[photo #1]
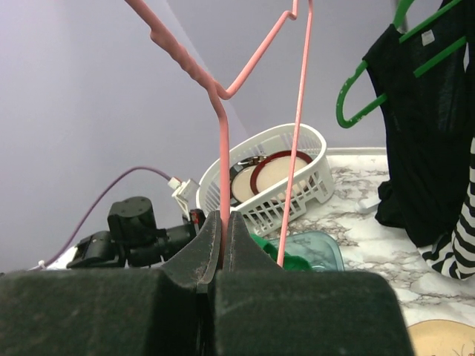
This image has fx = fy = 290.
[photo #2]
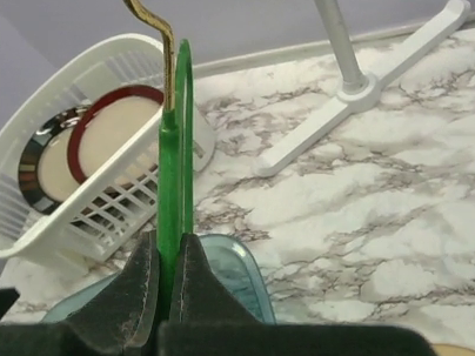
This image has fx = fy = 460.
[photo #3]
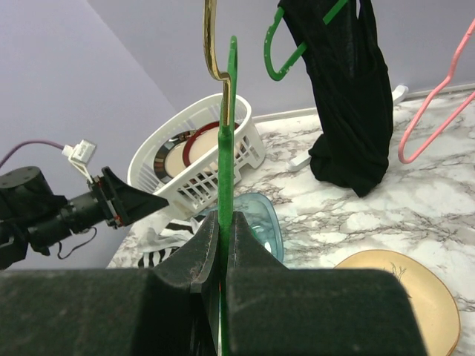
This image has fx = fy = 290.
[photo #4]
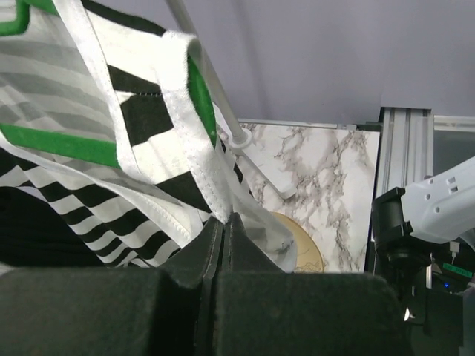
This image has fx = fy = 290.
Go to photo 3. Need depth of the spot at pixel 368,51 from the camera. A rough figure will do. roughly 0.55 metres
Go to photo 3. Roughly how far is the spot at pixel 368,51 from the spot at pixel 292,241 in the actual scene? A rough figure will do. roughly 0.41 metres
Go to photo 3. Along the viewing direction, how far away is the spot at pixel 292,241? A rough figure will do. roughly 0.64 metres
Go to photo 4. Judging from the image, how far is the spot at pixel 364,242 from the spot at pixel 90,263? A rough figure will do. roughly 0.45 metres
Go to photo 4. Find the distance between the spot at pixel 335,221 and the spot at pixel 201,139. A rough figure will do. roughly 0.45 metres
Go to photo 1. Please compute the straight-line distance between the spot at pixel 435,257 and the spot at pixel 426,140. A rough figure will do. roughly 0.22 metres
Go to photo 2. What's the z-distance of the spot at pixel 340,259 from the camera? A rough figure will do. roughly 0.57 metres
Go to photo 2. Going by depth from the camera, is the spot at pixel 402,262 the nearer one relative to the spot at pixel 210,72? yes
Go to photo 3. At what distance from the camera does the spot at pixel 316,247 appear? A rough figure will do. roughly 0.60 metres
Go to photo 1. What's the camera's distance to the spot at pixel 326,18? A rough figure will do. roughly 0.72 metres
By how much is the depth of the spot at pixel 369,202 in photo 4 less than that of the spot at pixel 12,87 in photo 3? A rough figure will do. 0.22 metres
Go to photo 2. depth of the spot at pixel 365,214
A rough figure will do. roughly 0.59 metres
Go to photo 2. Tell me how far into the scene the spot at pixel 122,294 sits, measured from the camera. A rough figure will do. roughly 0.09 metres
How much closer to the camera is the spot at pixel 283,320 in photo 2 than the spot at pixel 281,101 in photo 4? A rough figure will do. 0.13 metres
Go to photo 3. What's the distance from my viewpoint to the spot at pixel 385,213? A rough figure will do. roughly 0.58 metres
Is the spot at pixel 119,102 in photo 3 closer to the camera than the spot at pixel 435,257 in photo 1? no
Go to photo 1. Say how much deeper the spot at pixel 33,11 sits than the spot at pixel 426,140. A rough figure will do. roughly 0.20 metres
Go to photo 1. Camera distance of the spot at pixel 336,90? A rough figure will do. roughly 0.85 metres
